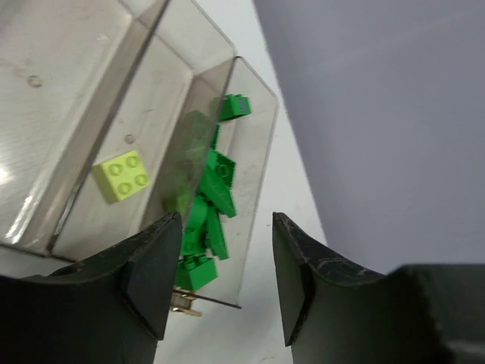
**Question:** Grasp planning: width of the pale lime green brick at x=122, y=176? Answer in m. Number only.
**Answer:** 0.036

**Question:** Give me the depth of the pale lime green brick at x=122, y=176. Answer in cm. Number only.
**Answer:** 22.8

